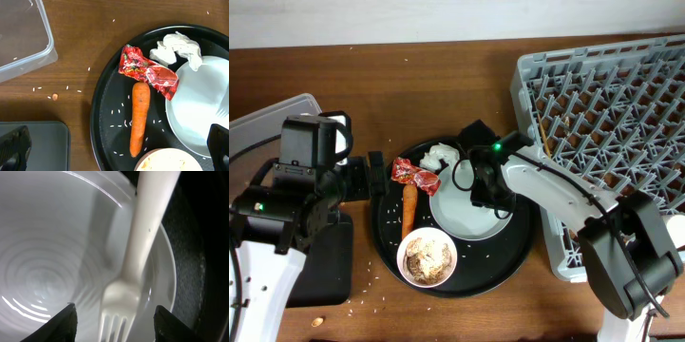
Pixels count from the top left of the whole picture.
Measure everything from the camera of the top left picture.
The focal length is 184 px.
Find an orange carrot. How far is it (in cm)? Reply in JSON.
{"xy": [139, 116], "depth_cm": 31.4}
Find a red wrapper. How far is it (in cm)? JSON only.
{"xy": [146, 70], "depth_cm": 32.9}
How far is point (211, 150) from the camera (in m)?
0.092
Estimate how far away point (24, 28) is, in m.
0.337
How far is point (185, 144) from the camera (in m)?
0.323
